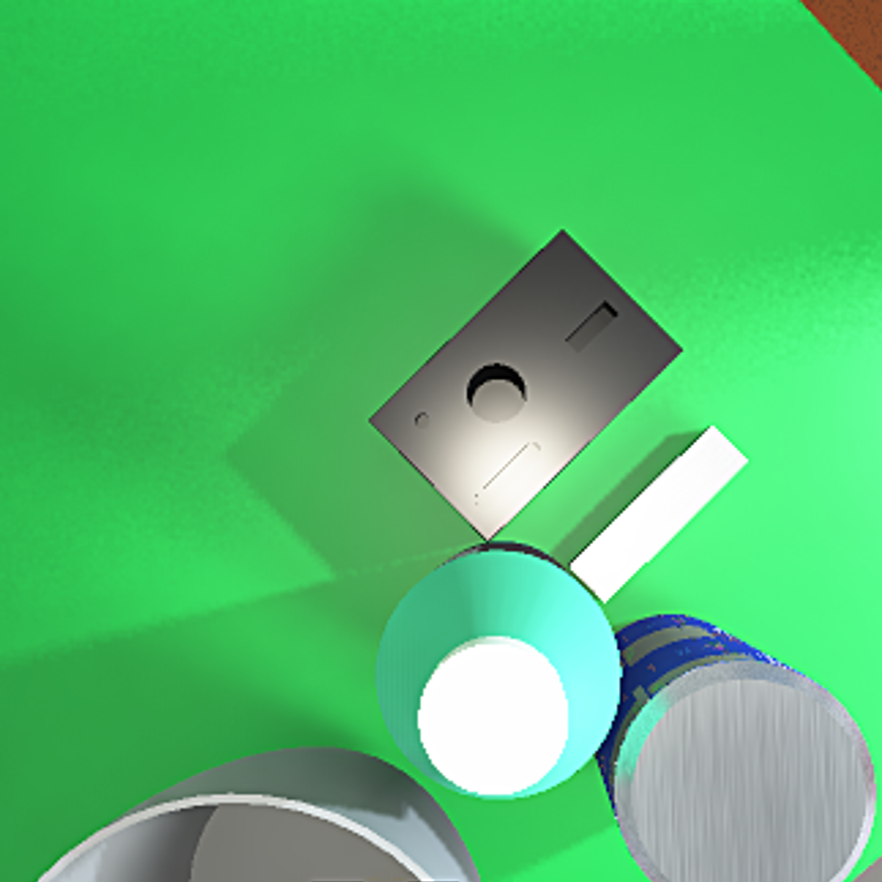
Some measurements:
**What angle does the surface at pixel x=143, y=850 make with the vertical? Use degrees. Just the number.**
10

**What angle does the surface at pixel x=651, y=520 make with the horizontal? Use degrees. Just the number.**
0

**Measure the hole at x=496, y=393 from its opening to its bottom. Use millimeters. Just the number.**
37

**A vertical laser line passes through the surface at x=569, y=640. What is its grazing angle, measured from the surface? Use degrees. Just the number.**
28

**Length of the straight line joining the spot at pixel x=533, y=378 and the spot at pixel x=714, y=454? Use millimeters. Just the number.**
77

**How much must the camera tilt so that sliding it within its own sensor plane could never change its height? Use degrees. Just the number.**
6

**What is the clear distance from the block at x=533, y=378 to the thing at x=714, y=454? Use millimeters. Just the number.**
27

